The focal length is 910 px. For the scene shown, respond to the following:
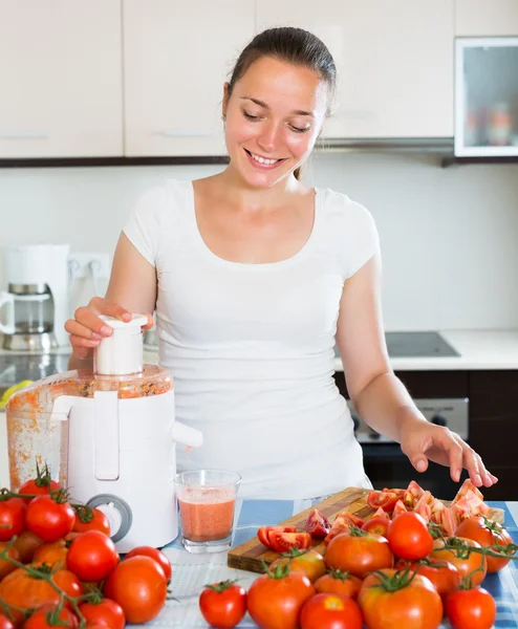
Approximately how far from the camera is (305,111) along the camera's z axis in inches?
55.7

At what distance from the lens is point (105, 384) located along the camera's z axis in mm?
1051

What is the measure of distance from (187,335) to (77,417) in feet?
1.52

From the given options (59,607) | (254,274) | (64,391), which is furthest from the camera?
(254,274)

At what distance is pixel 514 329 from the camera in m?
3.09

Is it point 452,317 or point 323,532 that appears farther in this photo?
point 452,317

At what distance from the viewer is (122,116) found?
2.70 meters

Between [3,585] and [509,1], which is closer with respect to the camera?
[3,585]

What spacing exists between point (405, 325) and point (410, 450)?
1883 mm

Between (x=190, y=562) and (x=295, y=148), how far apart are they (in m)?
0.67

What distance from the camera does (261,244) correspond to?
1531 millimetres

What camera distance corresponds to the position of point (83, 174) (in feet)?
9.86

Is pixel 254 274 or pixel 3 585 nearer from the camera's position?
pixel 3 585

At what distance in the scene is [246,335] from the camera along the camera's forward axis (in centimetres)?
148

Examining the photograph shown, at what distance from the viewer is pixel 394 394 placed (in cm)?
146

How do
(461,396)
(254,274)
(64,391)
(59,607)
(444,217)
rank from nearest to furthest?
(59,607) < (64,391) < (254,274) < (461,396) < (444,217)

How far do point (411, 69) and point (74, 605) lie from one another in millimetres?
2221

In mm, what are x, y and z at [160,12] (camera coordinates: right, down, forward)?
(-286, -884, 2654)

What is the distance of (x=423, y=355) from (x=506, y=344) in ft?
1.21

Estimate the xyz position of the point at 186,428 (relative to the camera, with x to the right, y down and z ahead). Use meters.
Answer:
(-0.09, 0.14, 1.13)

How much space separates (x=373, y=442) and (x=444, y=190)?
3.13ft

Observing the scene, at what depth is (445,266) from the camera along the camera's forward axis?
10.1ft

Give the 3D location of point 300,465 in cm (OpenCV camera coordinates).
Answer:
(7, 25, 148)
